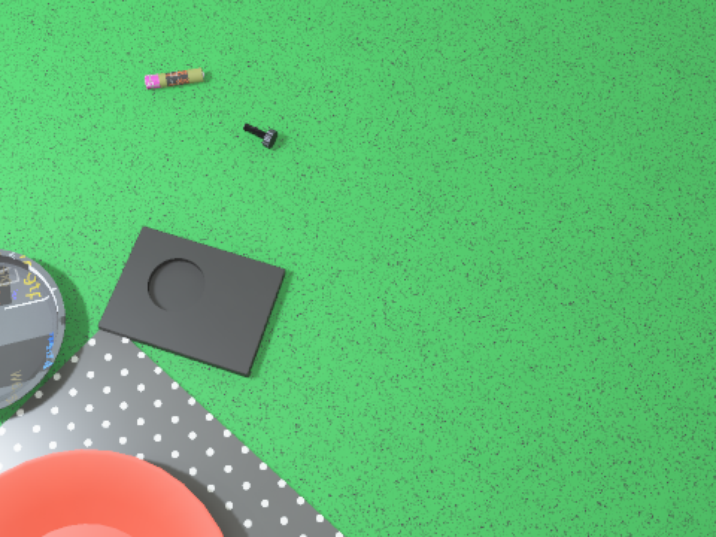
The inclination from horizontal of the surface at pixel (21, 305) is 0 deg.
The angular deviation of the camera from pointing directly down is 22 deg.
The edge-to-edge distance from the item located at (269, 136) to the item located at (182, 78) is 5.3 cm.
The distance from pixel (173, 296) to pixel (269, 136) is 13.6 cm.
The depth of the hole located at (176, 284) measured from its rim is 0.6 cm.
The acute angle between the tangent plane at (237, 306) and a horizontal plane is 0 deg.
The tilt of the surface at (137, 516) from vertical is 67 deg.
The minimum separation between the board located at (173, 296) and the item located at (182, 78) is 11.7 cm.
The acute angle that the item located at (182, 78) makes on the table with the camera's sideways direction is 12 deg.
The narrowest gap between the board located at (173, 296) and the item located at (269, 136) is 8.7 cm.
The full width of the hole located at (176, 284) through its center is 3.9 cm.
